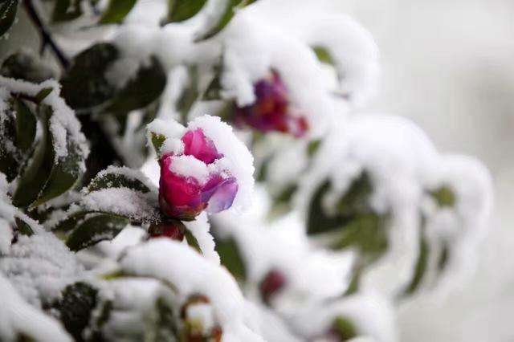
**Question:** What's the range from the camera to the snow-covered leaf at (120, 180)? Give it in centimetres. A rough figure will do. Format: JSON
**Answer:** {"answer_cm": 35}

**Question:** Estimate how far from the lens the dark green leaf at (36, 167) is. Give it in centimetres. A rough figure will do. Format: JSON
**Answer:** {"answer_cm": 37}

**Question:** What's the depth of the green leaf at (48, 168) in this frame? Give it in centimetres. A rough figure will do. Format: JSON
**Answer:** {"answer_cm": 37}

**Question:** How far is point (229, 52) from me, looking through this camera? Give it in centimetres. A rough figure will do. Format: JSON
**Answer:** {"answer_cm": 46}

